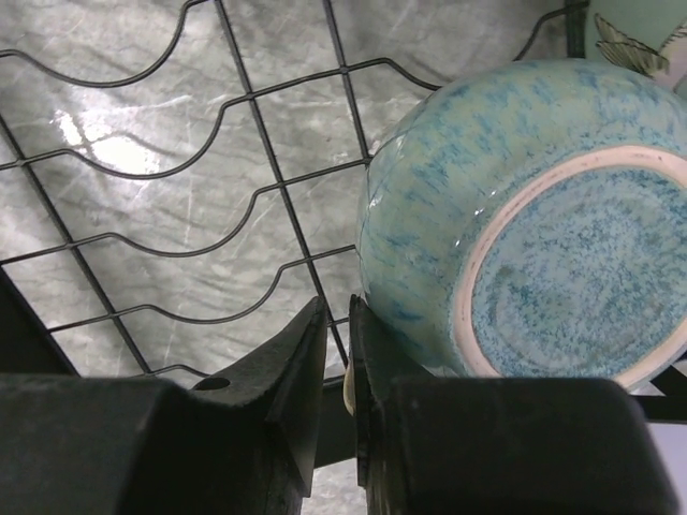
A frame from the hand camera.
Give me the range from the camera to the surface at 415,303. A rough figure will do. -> ~11 cm
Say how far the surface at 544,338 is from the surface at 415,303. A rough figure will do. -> ~3 cm
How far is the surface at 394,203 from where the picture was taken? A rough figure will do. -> ~11 cm
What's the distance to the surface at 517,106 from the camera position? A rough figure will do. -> ~10 cm
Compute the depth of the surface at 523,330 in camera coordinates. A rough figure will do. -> ~11 cm
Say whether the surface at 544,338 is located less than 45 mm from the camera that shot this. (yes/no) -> no
